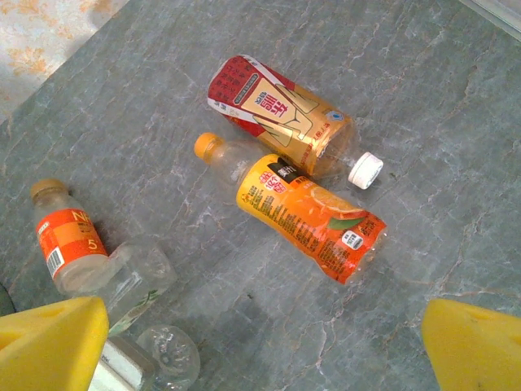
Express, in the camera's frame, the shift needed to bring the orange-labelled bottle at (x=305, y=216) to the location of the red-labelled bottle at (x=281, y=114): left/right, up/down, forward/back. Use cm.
left by 1.9 cm, up by 9.0 cm and forward by 2.4 cm
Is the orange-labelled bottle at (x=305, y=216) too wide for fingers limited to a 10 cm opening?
nope
